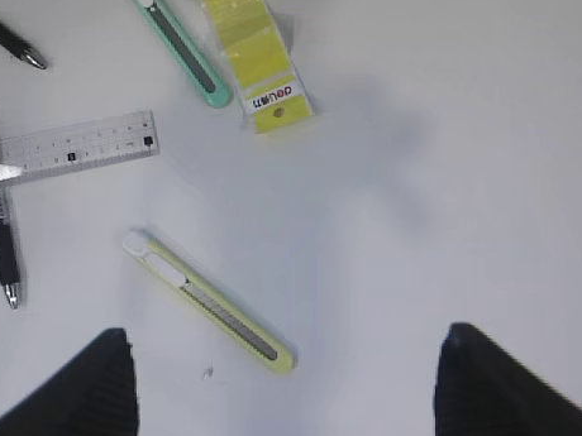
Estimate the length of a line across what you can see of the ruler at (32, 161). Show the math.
Physical span ≈ 2.9 cm
Endpoints: (27, 136), (36, 179)
Span in the image = sqrt((36 - 27)^2 + (179 - 136)^2) = 44 px
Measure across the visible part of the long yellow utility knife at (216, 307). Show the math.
Physical span ≈ 12.9 cm
Endpoints: (128, 235), (292, 368)
Span in the image = sqrt((292 - 128)^2 + (368 - 235)^2) = 211 px
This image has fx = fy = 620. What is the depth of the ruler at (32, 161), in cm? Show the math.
Depth = focal length * physical span / span in the image = 620 * 2.9 / 44 = 40.9 cm
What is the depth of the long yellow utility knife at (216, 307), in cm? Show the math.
Depth = focal length * physical span / span in the image = 620 * 12.9 / 211 = 37.9 cm
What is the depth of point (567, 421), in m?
0.083
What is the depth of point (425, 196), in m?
0.371
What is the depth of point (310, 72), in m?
0.387
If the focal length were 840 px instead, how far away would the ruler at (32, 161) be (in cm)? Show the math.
Depth = focal length * physical span / span in the image = 840 * 2.9 / 44 = 55.4 cm
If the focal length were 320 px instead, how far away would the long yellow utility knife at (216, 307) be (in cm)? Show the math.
Depth = focal length * physical span / span in the image = 320 * 12.9 / 211 = 19.6 cm
